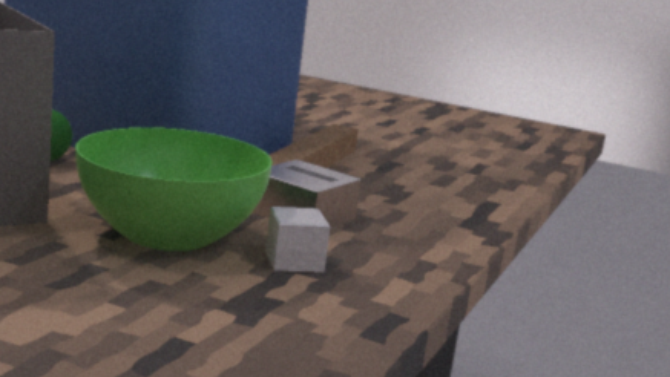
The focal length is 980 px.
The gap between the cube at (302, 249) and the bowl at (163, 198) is 0.010m.
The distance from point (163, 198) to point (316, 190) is 0.158m.
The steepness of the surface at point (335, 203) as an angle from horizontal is 90°.
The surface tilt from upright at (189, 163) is 22°.
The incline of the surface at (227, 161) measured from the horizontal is 76°.
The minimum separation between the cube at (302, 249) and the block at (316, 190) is 0.049m.
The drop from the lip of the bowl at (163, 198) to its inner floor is 0.058m.
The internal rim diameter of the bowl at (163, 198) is 0.143m.
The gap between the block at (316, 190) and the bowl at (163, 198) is 0.029m.
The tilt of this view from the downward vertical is 74°.
